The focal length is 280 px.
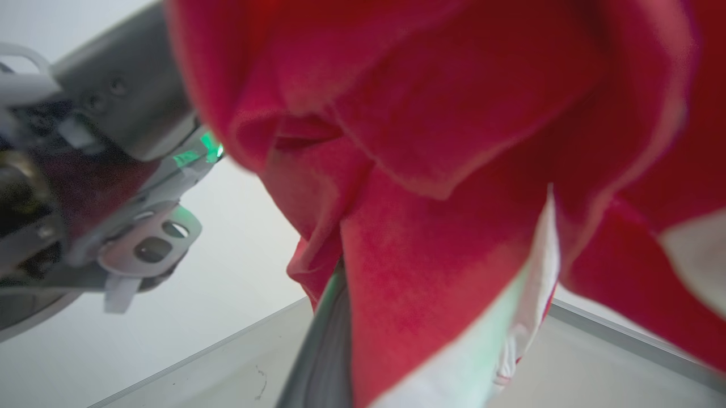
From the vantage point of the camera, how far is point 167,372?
67.8 centimetres

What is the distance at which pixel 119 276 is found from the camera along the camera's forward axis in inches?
3.07

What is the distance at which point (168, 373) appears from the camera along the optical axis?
0.681 metres

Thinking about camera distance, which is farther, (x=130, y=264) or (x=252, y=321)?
(x=252, y=321)

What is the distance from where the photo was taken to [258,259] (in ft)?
2.377

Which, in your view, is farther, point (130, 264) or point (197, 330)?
point (197, 330)

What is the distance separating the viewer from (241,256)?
2.274 ft

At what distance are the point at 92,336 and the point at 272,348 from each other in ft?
1.299

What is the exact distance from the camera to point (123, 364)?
58.3cm

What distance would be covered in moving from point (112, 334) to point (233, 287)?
0.249m

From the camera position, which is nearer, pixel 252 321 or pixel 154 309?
pixel 154 309

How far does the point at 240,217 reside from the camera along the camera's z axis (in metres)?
0.664

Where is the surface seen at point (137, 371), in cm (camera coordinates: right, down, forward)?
(-50.8, 38.0, 60.5)

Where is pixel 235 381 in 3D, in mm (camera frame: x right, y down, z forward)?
(-311, 436, 671)

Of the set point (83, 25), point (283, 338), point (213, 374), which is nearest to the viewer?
point (83, 25)

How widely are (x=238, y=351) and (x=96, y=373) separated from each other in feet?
0.991

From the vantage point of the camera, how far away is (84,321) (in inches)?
20.28

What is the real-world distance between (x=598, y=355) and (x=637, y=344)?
9.3 centimetres

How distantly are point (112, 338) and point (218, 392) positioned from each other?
10.30 inches

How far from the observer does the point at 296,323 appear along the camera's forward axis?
839mm

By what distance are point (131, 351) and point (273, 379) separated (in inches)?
12.64

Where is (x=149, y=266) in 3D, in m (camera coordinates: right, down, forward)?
(-0.066, 0.019, 0.084)

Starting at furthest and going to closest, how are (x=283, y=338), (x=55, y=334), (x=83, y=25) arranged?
1. (x=283, y=338)
2. (x=55, y=334)
3. (x=83, y=25)
